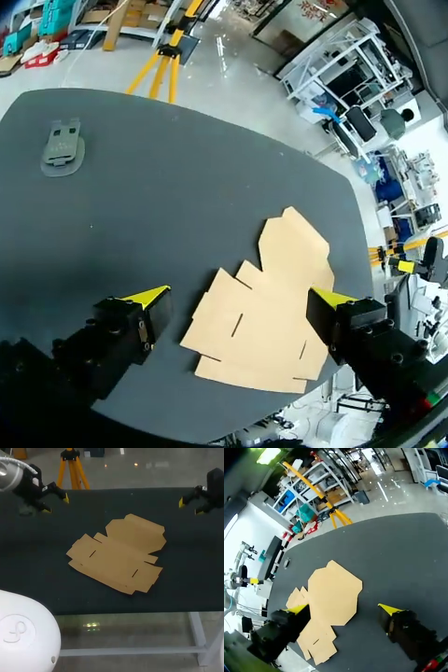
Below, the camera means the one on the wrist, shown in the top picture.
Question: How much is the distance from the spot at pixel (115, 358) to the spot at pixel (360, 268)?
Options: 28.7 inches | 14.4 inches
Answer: 28.7 inches

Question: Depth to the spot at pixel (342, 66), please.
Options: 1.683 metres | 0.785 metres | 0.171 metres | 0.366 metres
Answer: 1.683 metres

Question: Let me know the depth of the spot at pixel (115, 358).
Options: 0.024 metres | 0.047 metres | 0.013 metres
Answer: 0.047 metres

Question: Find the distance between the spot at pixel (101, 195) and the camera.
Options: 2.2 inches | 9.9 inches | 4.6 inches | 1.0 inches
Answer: 9.9 inches

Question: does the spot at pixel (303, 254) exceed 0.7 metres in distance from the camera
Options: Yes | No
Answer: No

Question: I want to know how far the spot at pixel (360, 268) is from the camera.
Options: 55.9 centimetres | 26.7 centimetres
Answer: 55.9 centimetres

